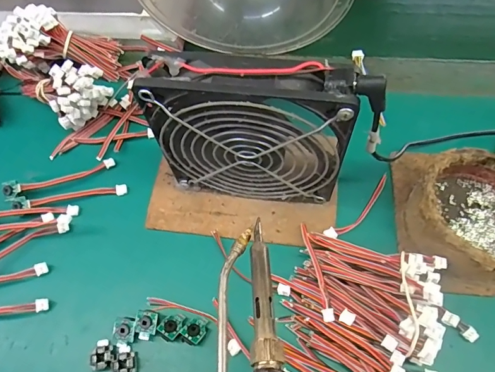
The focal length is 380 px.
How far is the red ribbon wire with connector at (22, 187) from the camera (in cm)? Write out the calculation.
Opposite edges: (2, 191), (115, 164)
Real span ≈ 9.5 cm
Apparent span = √((115 - 2)² + (191 - 164)²) = 116 px
Distance from the camera = focal length · real span / apparent span = 380 · 9.5 / 116 = 31.1 cm
